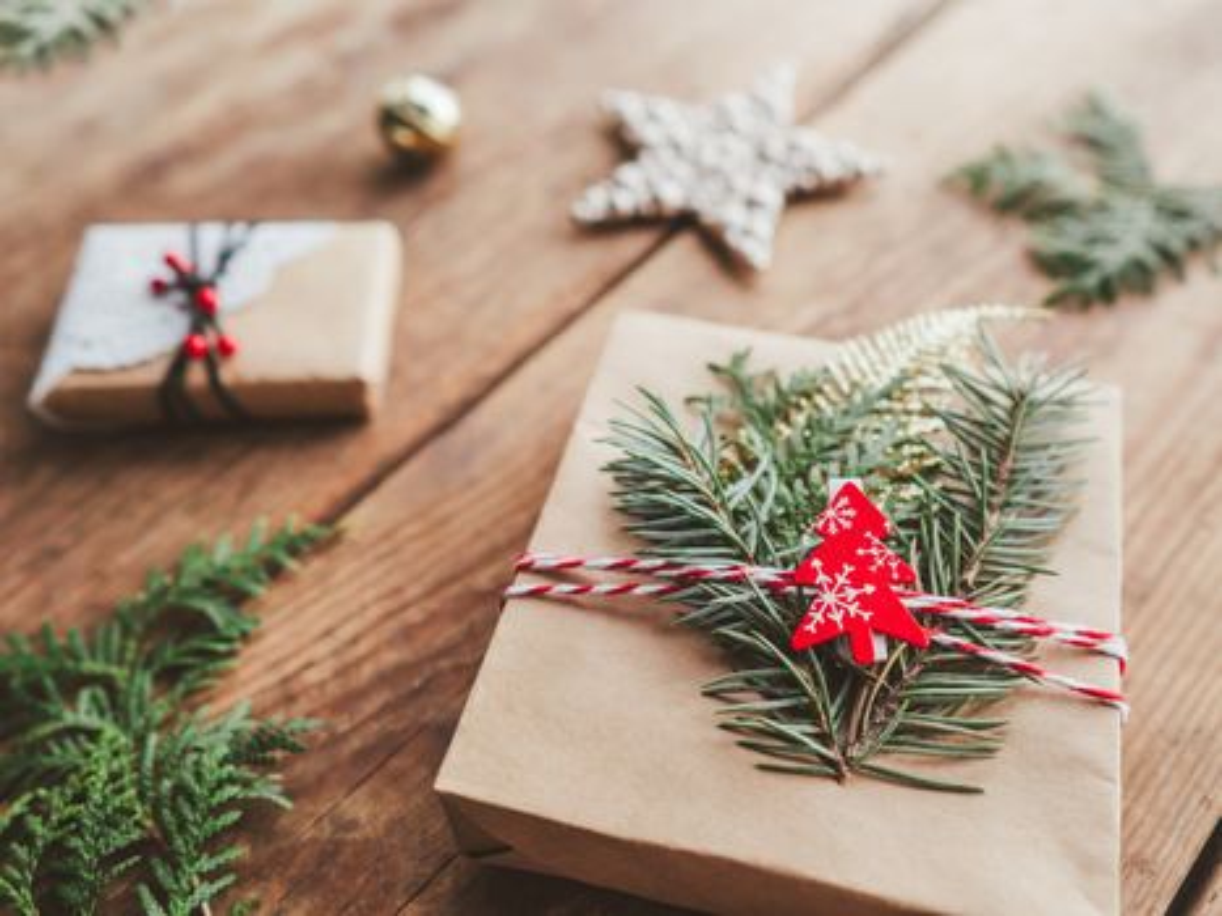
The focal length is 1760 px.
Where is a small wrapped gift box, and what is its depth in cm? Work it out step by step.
Pixel: (221, 323)
Edges: (48, 346), (396, 299)
Apparent span = sqrt((396 - 48)^2 + (346 - 299)^2) = 351 px
Actual span ≈ 12.1 cm
Depth = focal length * actual span / apparent span = 1760 * 12.1 / 351 = 60.7 cm
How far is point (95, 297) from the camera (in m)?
0.61
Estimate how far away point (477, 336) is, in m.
0.63
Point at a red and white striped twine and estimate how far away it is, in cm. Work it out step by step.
Pixel: (783, 584)
Edges: (522, 558), (1123, 658)
Apparent span = sqrt((1123 - 522)^2 + (658 - 558)^2) = 609 px
Actual span ≈ 17.2 cm
Depth = focal length * actual span / apparent span = 1760 * 17.2 / 609 = 49.7 cm
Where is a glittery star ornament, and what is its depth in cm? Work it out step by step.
Pixel: (720, 163)
Edges: (574, 202), (877, 160)
Apparent span = sqrt((877 - 574)^2 + (202 - 160)^2) = 306 px
Actual span ≈ 11.4 cm
Depth = focal length * actual span / apparent span = 1760 * 11.4 / 306 = 65.6 cm
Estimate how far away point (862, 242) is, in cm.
64.1
